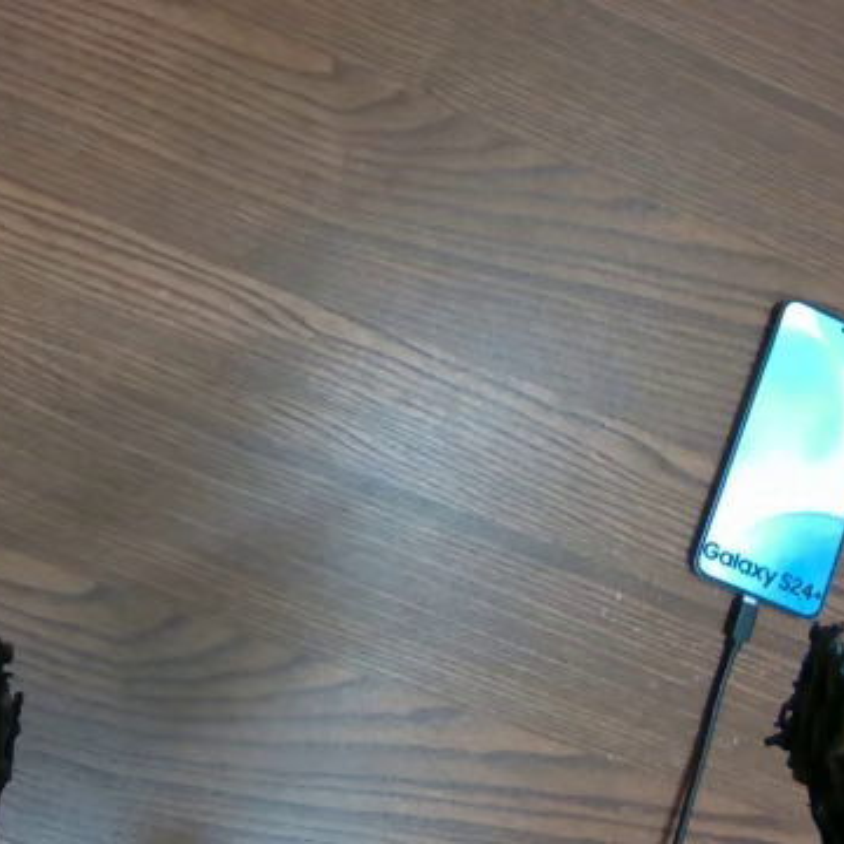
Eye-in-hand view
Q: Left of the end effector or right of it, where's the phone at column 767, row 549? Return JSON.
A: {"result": "right"}
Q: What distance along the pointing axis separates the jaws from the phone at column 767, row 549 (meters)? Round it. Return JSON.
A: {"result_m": 0.25}
